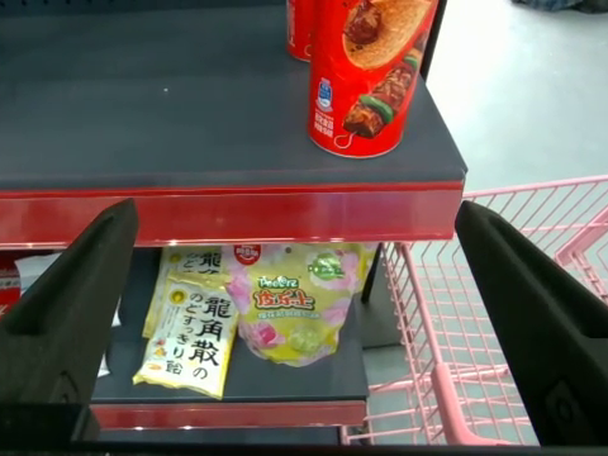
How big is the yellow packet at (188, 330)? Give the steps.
True span ≈ 18.2 cm
Edges: (177, 388), (200, 275)
Span in pixels = √((200 - 177)² + (388 - 275)²) = 115 px
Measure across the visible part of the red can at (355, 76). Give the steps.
True span ≈ 6.3 cm
Edges: (310, 73), (415, 80)
Span in pixels = √((415 - 310)² + (80 - 73)²) = 105 px
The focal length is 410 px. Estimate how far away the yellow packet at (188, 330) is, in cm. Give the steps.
Depth = focal length × true span / span in pixels = 410 × 18.2 / 115 = 64.9 cm
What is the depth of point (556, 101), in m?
1.802
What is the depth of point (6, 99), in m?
0.343
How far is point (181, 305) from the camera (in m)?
0.654
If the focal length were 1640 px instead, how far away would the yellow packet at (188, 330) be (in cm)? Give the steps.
Depth = focal length × true span / span in pixels = 1640 × 18.2 / 115 = 259.5 cm
